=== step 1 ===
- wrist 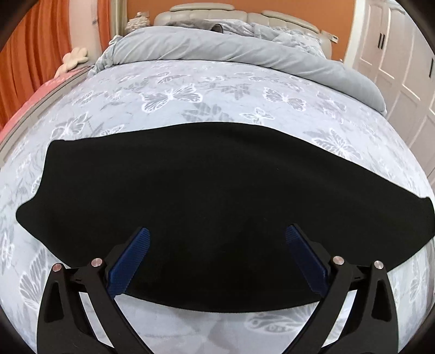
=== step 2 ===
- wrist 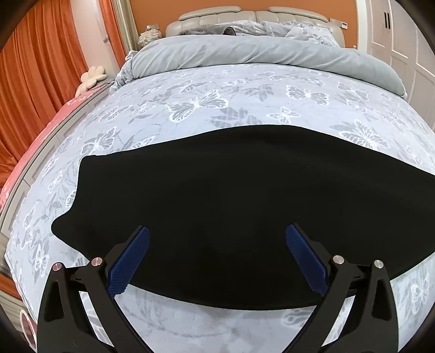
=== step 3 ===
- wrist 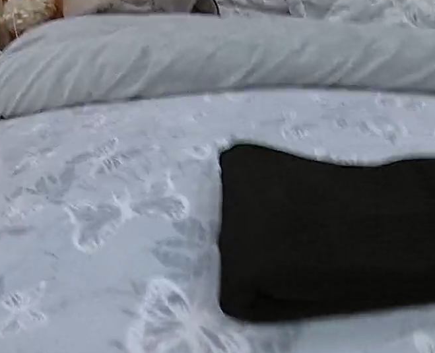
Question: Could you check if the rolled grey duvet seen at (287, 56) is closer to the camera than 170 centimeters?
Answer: Yes.

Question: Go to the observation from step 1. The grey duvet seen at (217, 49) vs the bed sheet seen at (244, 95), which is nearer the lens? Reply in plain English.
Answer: The bed sheet is nearer the lens.

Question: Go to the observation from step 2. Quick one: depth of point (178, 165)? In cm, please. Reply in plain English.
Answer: Roughly 21.3 centimeters from the viewpoint.

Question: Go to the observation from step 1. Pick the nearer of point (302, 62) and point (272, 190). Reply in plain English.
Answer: Closer: point (272, 190)

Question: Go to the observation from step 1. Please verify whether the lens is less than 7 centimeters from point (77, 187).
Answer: No.

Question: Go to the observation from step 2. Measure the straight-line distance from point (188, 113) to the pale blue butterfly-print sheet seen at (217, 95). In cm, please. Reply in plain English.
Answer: Approximately 11.0 centimeters.

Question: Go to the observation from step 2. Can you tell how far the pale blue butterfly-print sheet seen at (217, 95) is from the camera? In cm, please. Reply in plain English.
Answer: I'd say 40.0 centimeters.

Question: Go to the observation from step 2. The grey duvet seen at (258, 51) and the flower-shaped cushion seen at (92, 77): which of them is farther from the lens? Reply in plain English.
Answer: The flower-shaped cushion lies farther out.

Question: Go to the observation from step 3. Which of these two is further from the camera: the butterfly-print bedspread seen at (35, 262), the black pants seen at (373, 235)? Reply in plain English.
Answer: The butterfly-print bedspread is farther.

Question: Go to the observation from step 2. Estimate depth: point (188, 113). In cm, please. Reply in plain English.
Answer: It's about 35.1 centimeters away.

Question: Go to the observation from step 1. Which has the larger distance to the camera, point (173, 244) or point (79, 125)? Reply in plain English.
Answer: That would be point (79, 125).

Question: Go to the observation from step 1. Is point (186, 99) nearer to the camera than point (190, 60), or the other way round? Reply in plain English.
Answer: That's point (186, 99).

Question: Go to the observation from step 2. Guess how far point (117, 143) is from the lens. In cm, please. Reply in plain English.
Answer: It's about 32.3 centimeters away.

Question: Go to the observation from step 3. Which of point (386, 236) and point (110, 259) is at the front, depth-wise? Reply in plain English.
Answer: Going with point (386, 236).

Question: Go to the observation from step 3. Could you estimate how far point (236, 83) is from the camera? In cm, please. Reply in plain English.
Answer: Point (236, 83) sits about 88.1 centimeters away.

